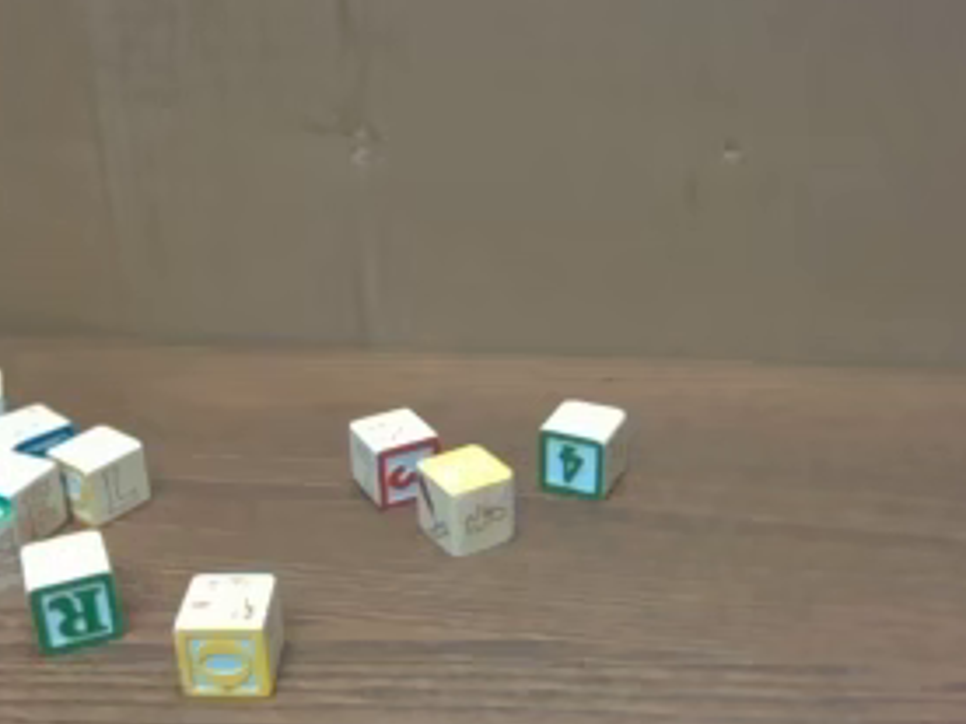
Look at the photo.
Measured across, the yellow cube located at (467, 487) comes to 0.04 m.
From the lens, the white cube located at (103, 456) is about 0.48 m away.
A string stretched from the yellow cube located at (467, 487) to the white cube located at (103, 456) would measure 0.16 m.
As far as I can tell, the yellow cube located at (467, 487) is 0.44 m from the camera.
